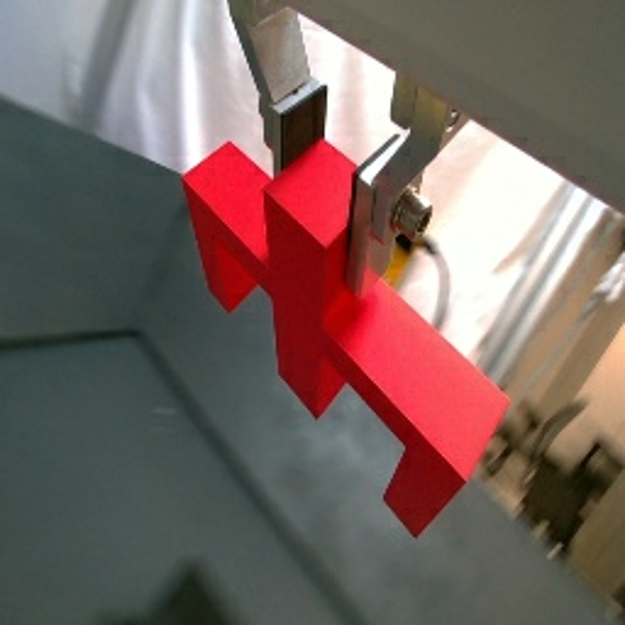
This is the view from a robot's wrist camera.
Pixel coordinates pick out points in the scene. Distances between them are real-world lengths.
<question>Between pixel 413,423 and pixel 447,213, what's the distance?</question>
<answer>489 mm</answer>
<question>Say the depth of pixel 203,145.</question>
<answer>751 mm</answer>
<question>What distance is pixel 447,213 from the camera at?</question>
<answer>565 mm</answer>
<question>Which sits closer to the camera, pixel 306,499 or pixel 69,572, in this frame?</question>
<answer>pixel 69,572</answer>
<question>In the actual world, pixel 521,523 is how far from pixel 69,572?</question>
<answer>480 mm</answer>
<question>What is the direct line distance between pixel 203,145 and pixel 306,499?</question>
<answer>545 mm</answer>
<question>Depth to pixel 413,423, please.</question>
<answer>131 mm</answer>
